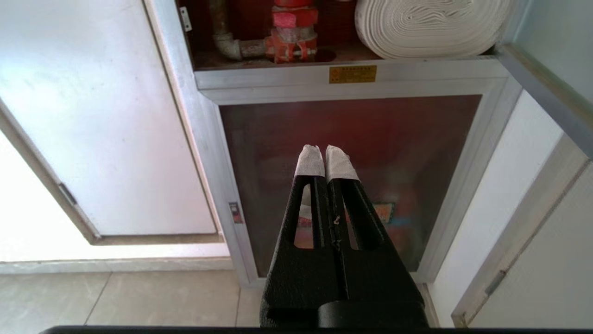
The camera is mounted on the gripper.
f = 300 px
Question: What's the depth of pixel (141, 206) in this frame in metres?
Answer: 1.161 m

Question: need distance the valve at (293, 28) to pixel (141, 206)
Use metres.
Answer: 0.934 m

Question: I'm trying to tell which is farther from the camera, the valve at (293, 28) or pixel (373, 171).
Answer: pixel (373, 171)

Question: Is it pixel (178, 206) or pixel (523, 70) that's closer to the camera?
Answer: pixel (523, 70)

